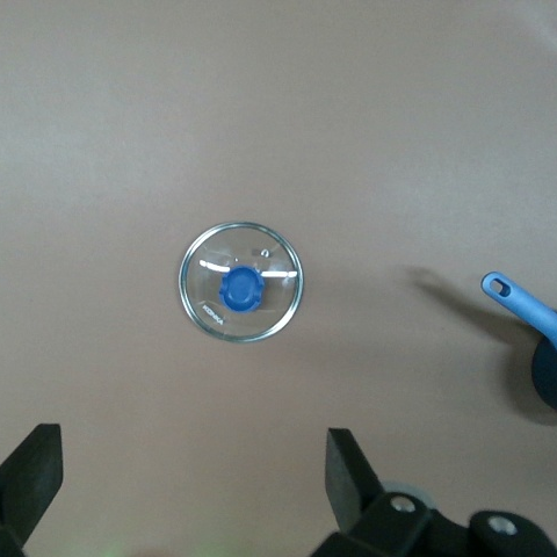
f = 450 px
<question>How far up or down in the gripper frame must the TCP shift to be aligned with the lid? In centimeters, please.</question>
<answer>up 3.1</answer>
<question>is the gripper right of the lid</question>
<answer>No</answer>
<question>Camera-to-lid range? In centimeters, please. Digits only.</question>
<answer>57.8</answer>
